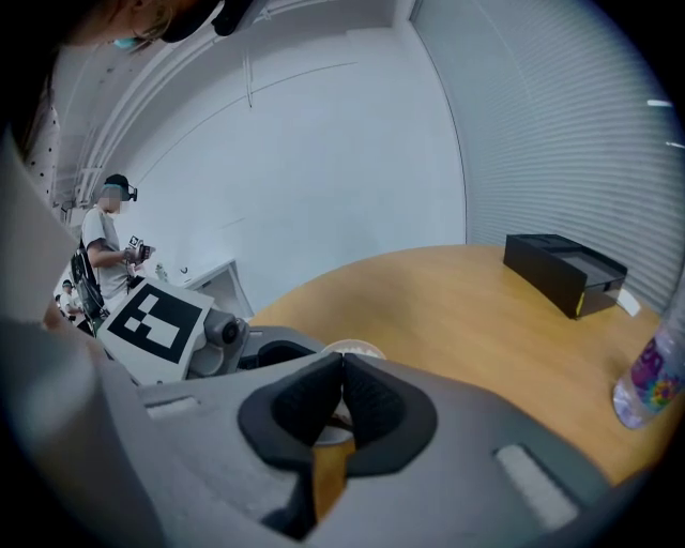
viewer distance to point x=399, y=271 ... 43.8cm.
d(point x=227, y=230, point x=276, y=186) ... 64.1cm.
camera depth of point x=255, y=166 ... 108.3cm.
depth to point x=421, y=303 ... 28.7cm.
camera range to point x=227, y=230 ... 128.7cm.
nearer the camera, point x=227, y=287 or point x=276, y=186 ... Point x=276, y=186.
